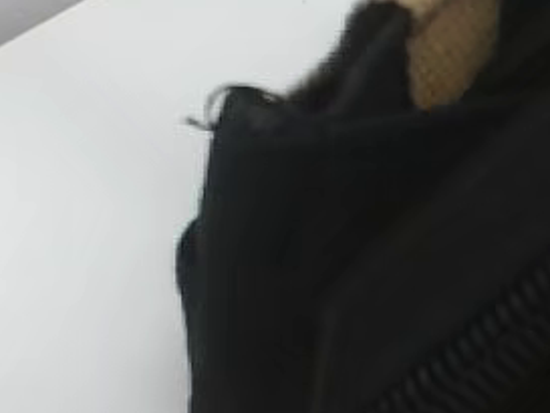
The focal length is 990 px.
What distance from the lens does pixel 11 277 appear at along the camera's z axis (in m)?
0.346

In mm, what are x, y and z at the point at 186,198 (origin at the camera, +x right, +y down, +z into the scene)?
(-33, -3, 367)

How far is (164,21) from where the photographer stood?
44.1 cm

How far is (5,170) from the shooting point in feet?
1.255

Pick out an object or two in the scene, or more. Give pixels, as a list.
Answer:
- zipper (544,301)

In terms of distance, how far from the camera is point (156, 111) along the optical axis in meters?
0.401

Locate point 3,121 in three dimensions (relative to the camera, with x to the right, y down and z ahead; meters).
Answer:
(-0.108, -0.033, 0.401)

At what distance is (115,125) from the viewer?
1.302 feet

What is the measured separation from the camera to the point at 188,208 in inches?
14.26

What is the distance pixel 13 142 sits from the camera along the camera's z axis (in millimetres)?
393

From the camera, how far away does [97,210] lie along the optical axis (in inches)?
14.39
